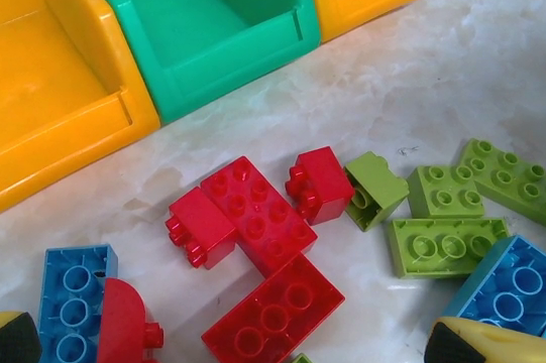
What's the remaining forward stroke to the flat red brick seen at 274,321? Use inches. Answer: Approx. 3 inches
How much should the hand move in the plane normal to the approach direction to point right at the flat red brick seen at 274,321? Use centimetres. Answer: 2 centimetres to the right / 7 centimetres down
